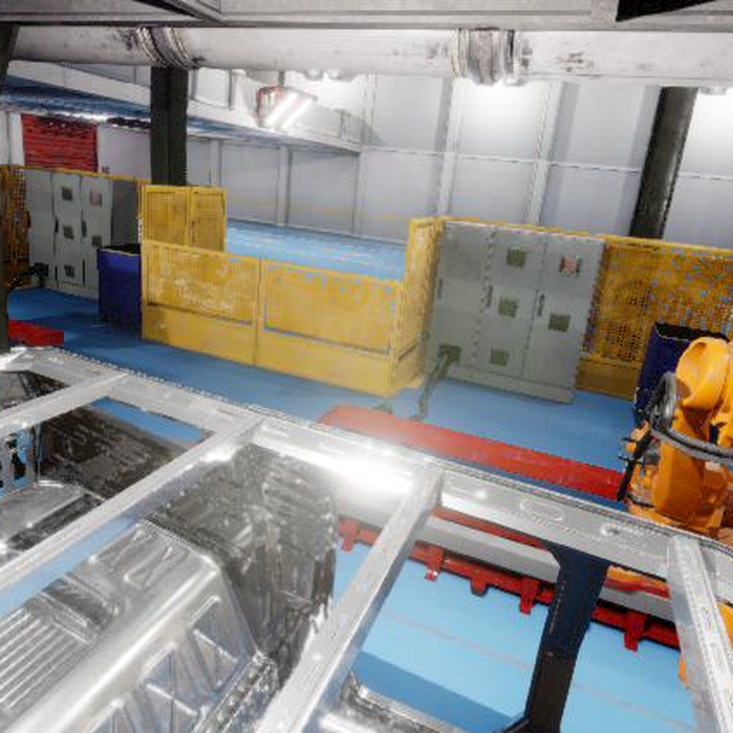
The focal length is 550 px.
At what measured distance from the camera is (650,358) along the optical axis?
6893 millimetres

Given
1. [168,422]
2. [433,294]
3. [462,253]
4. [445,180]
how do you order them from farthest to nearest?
[445,180] → [433,294] → [462,253] → [168,422]

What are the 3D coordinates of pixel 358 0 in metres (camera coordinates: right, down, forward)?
(-0.04, -1.84, 2.66)

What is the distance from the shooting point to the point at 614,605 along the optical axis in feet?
12.1

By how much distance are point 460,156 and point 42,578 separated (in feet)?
80.2

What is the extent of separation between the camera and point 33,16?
3.35m

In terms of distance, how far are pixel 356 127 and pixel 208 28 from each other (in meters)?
22.3

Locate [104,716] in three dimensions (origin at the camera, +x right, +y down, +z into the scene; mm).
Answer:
(-827, 1099, 1827)

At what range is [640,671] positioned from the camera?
3.41m

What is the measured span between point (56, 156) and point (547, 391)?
80.9 ft

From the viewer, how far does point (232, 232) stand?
2253 cm

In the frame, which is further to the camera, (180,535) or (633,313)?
(633,313)

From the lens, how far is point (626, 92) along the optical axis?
2034cm

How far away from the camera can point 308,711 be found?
89 centimetres

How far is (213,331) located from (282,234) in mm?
16849

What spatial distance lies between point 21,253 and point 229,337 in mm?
5682

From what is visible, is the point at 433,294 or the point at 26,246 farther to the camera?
the point at 26,246

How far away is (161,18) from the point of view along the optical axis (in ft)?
9.96

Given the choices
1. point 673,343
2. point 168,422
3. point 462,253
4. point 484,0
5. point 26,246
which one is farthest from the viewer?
point 26,246

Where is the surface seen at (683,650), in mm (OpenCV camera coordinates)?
(637, 566, 1148)

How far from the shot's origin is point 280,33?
2.96 metres

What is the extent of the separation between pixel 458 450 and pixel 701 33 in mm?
3242

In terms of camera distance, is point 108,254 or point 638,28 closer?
point 638,28
